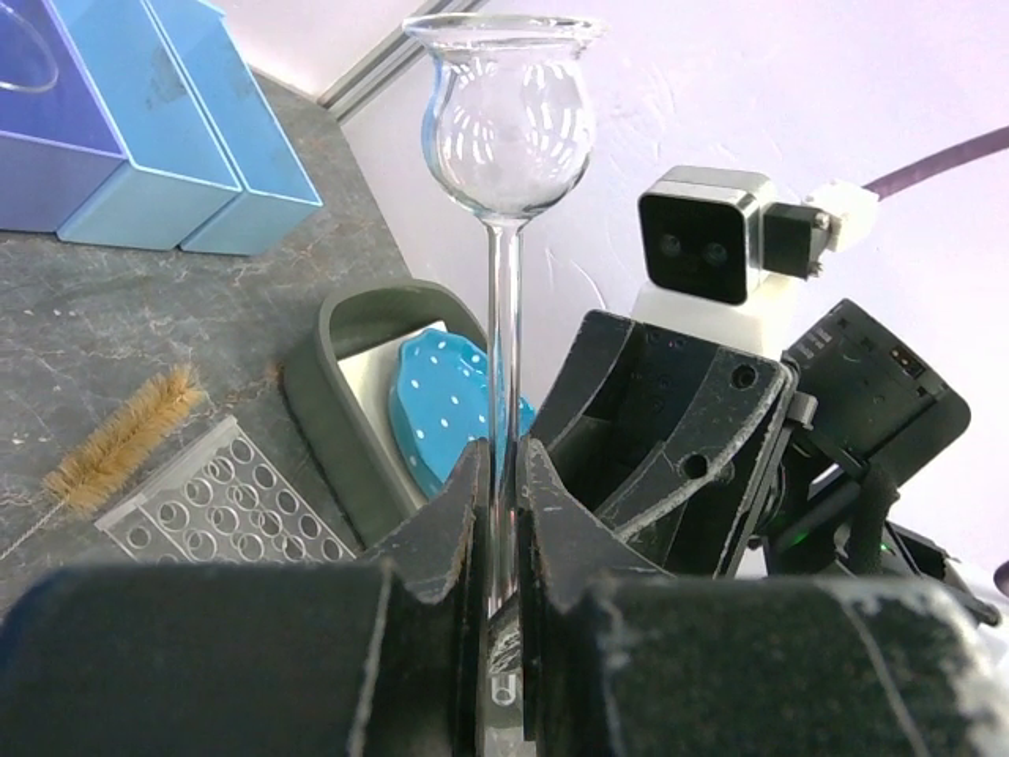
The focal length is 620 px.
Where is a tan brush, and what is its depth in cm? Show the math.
Position in the image: (111, 456)
Endpoints: (80, 447), (119, 489)
Span in the image = √((119 − 80)² + (489 − 447)²) = 57 px
Physical span ≈ 2.7 cm
Depth = focal length × physical span ÷ span in the image = 620 × 2.7 ÷ 57 = 29.4 cm
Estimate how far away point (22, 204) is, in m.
0.298
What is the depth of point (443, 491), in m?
0.111
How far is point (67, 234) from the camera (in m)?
0.331
